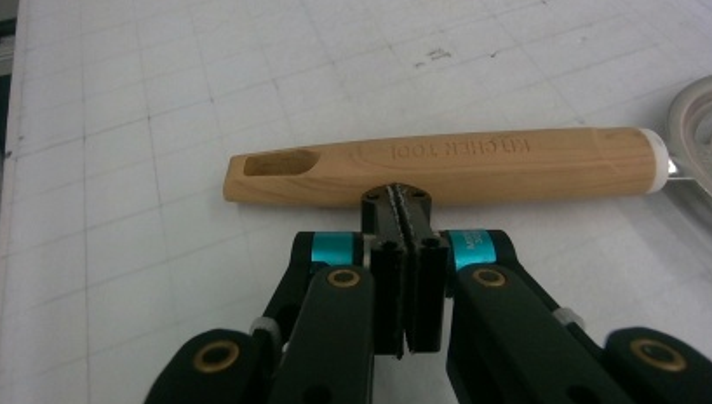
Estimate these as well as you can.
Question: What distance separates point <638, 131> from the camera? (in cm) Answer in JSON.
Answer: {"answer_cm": 10.9}

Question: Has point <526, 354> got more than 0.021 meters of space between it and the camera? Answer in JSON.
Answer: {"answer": true}

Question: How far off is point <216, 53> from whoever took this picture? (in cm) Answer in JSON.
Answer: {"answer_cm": 15.3}

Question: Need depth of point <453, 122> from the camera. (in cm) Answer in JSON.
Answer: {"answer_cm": 13.1}

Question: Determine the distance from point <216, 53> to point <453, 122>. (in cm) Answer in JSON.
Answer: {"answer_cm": 9.9}

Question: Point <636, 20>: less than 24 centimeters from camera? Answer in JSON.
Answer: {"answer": true}

